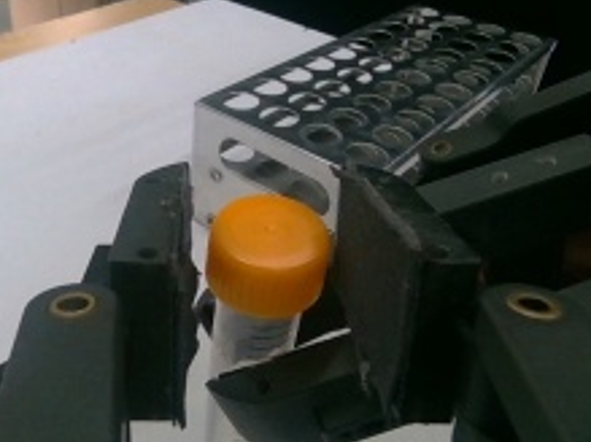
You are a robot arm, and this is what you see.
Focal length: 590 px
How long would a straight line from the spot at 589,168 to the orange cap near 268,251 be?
7.8 centimeters
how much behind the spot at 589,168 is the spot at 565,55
85.0 centimeters
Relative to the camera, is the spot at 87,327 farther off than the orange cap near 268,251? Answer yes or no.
no
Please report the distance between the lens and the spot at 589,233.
15.3 centimeters
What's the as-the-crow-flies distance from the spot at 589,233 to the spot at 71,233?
24.4 centimeters
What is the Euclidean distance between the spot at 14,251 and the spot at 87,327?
25.3 centimeters
